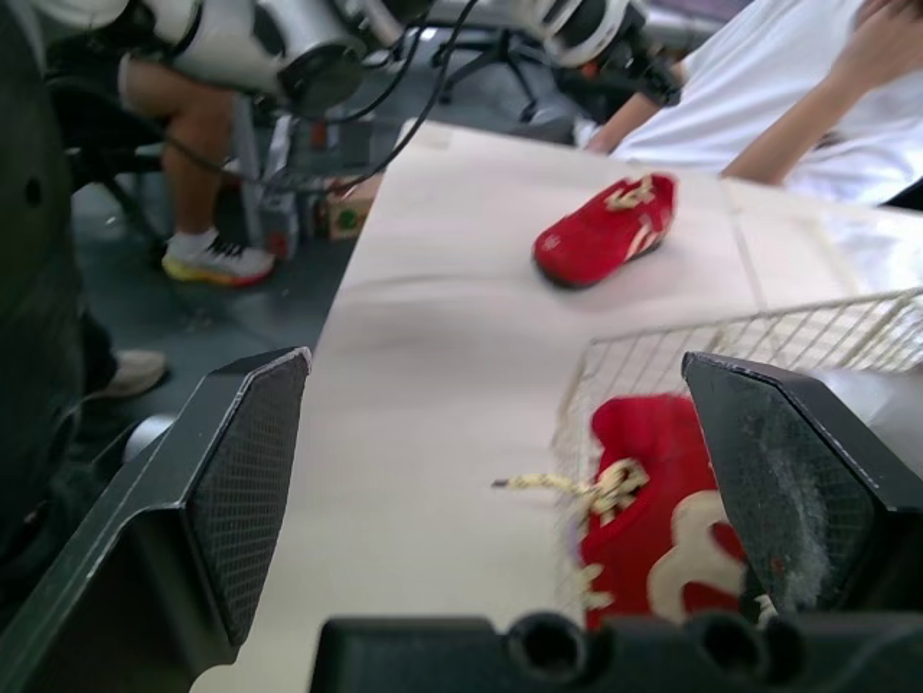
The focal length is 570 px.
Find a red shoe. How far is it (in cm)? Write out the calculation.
Position in the image: (623, 224)
Opposite edges: (591, 200), (629, 260)
Apparent size = sqrt((629 - 591)^2 + (260 - 200)^2) = 71 px
True size ≈ 6.3 cm
Distance = focal length * true size / apparent size = 570 * 6.3 / 71 = 50.6 cm
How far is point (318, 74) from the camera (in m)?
0.367
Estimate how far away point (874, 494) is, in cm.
6.0
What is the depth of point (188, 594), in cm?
6.4
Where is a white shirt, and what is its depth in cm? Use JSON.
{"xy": [770, 57], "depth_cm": 89.7}
